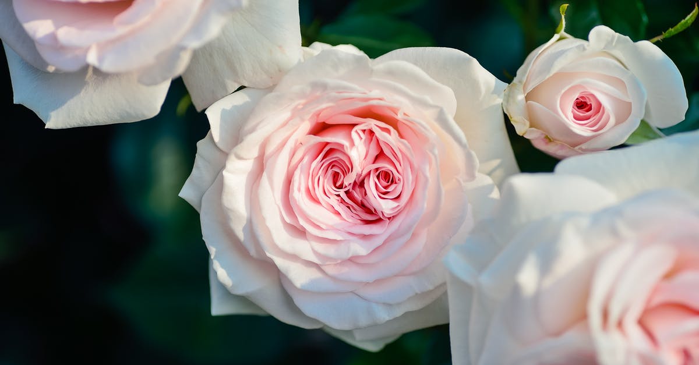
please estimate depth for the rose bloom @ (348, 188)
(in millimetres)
Around 265 mm
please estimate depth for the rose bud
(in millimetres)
Around 256 mm
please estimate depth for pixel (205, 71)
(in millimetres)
Around 253 mm
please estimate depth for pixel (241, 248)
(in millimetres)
Around 260 mm
